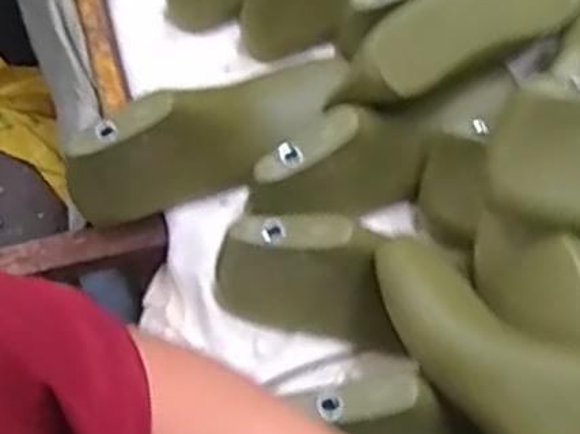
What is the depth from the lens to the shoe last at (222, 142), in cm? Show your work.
Opposite edges: (67, 174), (341, 80)
True size across the view ~ 22.3 cm
Size in pixels = sqrt((341 - 67)**2 + (174 - 80)**2) = 290 px
Focal length ~ 840 px
Distance = focal length * true size / size in pixels = 840 * 22.3 / 290 = 64.6 cm
